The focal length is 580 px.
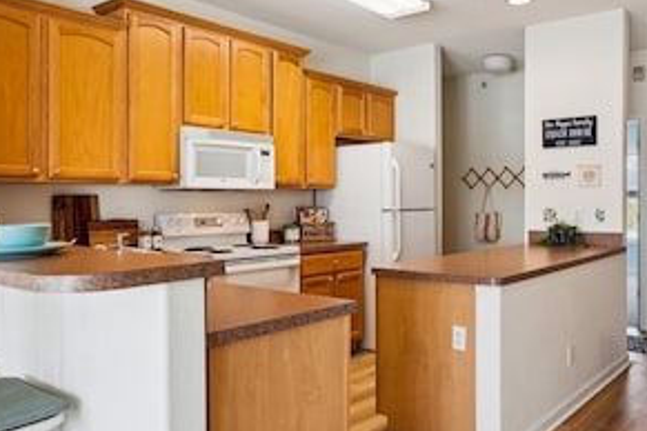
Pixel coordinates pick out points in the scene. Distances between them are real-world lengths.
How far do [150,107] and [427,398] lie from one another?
2383 mm

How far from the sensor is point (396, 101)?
5.47 m

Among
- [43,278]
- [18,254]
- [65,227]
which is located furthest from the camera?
[65,227]

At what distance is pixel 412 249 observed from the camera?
495 centimetres

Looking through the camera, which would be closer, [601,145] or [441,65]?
[601,145]

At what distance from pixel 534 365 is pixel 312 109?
2724 millimetres

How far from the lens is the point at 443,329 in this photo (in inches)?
109

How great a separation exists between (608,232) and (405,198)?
63.7 inches

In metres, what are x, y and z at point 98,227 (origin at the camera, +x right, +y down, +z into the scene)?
(-1.34, 0.07, 3.69)

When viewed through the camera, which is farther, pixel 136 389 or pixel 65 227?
pixel 65 227

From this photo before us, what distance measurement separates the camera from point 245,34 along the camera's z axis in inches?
162

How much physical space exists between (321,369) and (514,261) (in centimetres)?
174

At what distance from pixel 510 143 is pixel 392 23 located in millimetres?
2164

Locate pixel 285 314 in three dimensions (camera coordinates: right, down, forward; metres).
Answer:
(-0.10, 0.29, 1.72)

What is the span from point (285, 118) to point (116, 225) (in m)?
1.48

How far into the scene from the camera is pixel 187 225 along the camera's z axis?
4.21 m

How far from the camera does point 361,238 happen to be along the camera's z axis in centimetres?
487

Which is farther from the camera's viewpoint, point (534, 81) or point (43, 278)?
point (534, 81)

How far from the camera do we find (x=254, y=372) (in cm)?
165

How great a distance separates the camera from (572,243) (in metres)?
4.08

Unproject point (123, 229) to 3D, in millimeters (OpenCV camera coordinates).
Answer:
(-1236, 86, 3806)

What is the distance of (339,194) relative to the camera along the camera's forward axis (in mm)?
5058

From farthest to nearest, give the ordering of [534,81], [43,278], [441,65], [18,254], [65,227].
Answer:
[441,65] > [534,81] > [65,227] > [18,254] > [43,278]
